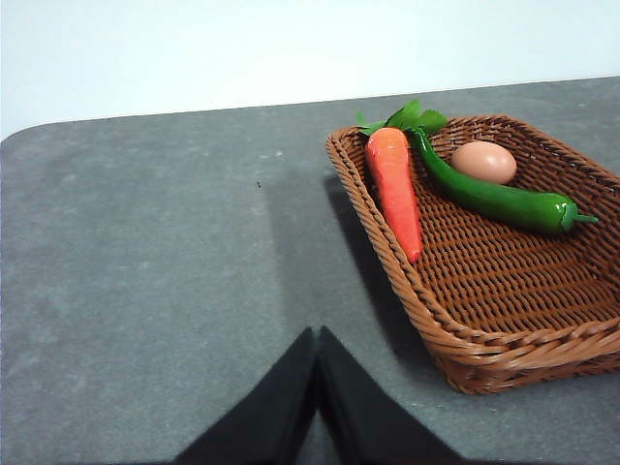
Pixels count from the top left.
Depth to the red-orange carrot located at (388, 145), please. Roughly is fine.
385 mm
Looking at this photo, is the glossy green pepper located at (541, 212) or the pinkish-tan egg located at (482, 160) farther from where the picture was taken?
the pinkish-tan egg
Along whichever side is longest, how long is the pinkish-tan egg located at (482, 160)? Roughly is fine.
57 mm
